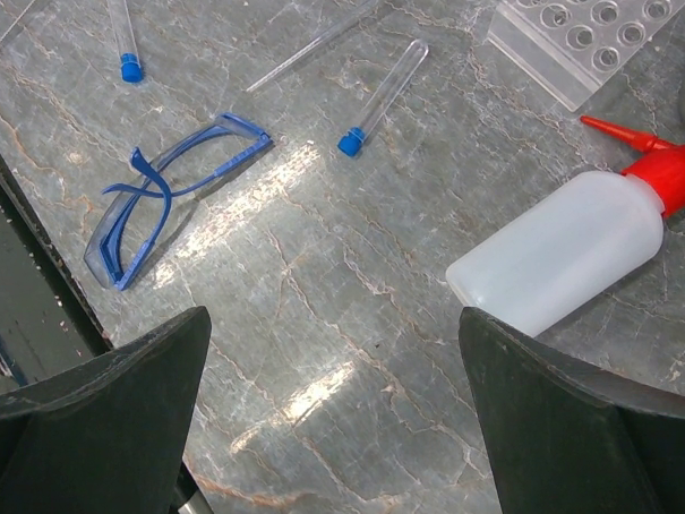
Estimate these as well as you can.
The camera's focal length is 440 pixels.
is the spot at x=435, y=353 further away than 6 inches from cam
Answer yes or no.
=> yes
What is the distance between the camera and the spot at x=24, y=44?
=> about 13.2 inches
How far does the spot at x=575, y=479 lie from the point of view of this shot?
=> about 3.1 inches
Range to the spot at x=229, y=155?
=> about 12.2 inches
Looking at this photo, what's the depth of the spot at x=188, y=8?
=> about 12.5 inches
